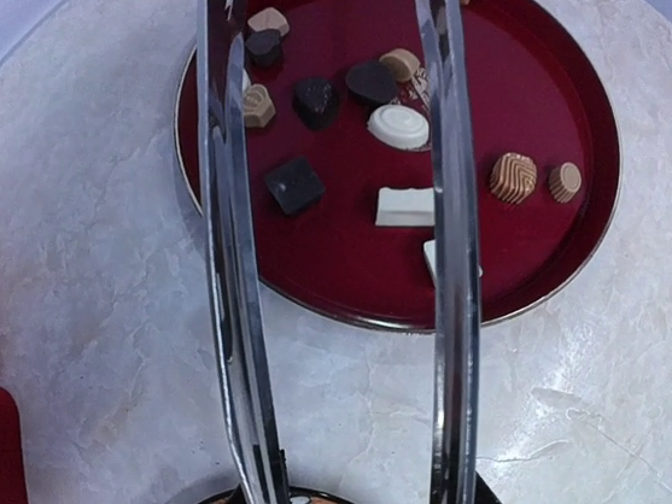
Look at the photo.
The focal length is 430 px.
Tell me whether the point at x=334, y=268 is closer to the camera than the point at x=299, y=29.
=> yes
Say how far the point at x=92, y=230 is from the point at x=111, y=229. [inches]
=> 0.6 inches
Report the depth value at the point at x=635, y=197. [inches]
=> 10.3 inches
